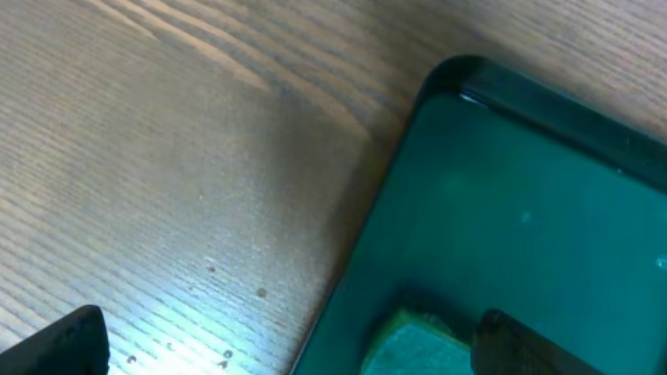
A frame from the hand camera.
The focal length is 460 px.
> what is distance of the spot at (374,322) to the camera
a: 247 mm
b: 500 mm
a
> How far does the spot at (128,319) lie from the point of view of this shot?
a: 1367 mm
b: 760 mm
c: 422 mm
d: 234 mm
d
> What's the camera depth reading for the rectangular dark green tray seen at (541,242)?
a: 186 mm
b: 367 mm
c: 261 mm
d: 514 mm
c
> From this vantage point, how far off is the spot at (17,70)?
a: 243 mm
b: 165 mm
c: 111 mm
a
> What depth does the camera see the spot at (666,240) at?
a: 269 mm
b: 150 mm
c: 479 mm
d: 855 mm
a
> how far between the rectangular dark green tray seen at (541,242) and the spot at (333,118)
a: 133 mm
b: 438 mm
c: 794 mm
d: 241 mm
a
